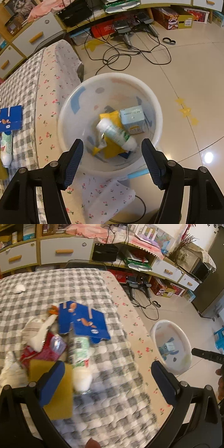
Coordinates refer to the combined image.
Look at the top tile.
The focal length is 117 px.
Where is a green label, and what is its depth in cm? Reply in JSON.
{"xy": [116, 136], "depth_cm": 26.2}
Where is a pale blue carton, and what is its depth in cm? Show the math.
Position in the image: (131, 119)
Endpoints: (122, 123), (144, 117)
Apparent span = sqrt((144 - 122)^2 + (123 - 117)^2) = 23 px
True span: about 4.7 cm
Distance = focal length * true span / apparent span = 117 * 4.7 / 23 = 23.9 cm
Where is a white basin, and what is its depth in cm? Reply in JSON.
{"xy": [157, 110], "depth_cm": 16.9}
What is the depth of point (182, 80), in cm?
49.6
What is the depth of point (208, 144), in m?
0.364
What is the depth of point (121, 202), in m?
0.225
